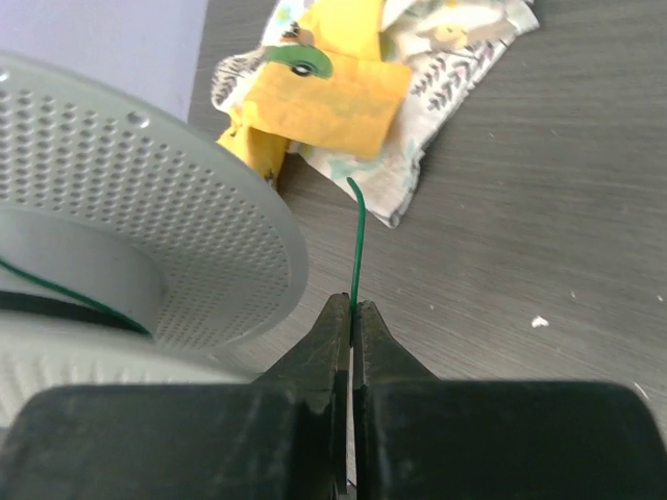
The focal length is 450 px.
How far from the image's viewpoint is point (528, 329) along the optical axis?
28.0cm

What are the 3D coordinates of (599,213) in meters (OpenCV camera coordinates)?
(0.156, -0.022, 0.253)

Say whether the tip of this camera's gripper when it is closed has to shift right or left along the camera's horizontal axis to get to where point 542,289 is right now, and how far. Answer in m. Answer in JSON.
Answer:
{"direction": "right", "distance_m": 0.125}

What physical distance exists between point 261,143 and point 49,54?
1.478 ft

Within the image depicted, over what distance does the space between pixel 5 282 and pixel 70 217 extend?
0.082ft

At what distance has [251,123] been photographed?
0.348 meters

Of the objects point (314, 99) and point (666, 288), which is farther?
point (314, 99)

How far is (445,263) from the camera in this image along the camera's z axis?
331mm

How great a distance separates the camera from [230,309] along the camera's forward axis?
0.200 meters

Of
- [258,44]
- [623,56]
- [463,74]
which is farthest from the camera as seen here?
[258,44]

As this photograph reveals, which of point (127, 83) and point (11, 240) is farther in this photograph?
point (127, 83)

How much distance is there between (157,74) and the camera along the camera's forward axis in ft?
2.415

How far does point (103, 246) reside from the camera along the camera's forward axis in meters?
0.149

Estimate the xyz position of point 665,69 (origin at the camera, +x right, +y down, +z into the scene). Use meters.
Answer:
(0.181, -0.098, 0.232)

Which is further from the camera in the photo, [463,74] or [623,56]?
[463,74]

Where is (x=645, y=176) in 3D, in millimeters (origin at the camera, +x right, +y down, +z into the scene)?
(172, -41, 236)

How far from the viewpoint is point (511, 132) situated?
29.8 centimetres

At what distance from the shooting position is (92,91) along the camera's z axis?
10.9 centimetres

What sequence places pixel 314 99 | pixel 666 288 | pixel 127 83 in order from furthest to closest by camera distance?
pixel 127 83
pixel 314 99
pixel 666 288

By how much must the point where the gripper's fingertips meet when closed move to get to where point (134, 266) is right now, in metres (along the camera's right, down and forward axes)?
(-0.074, -0.014, 0.008)

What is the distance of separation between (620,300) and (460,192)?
130 millimetres

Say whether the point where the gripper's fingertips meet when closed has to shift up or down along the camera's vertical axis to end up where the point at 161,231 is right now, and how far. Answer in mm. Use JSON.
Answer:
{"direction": "up", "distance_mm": 26}

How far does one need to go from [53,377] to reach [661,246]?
0.273 meters

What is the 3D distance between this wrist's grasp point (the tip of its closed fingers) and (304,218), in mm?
320

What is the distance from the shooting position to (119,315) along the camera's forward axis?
148mm

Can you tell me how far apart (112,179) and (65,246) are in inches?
1.13

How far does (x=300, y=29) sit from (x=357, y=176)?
5.40 inches
